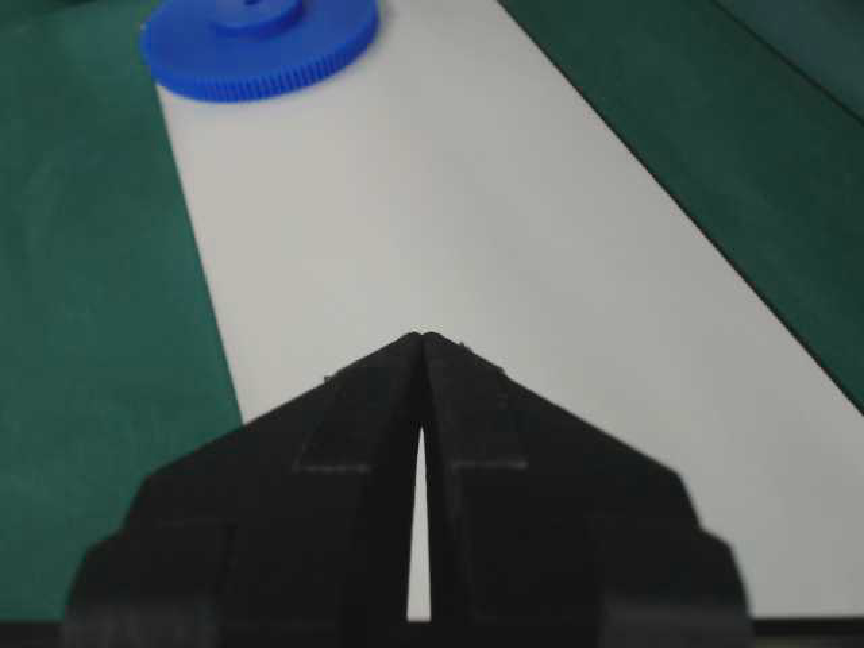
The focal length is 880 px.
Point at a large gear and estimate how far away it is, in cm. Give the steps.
Pixel: (258, 46)
Edges: (142, 51), (363, 51)
Size in the image = 363 - 142 = 221 px
Actual size ~ 13.5 cm
Depth = focal length * actual size / size in the image = 880 * 13.5 / 221 = 53.8 cm
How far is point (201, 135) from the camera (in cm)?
49.8
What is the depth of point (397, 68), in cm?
49.7
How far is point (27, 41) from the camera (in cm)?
60.0
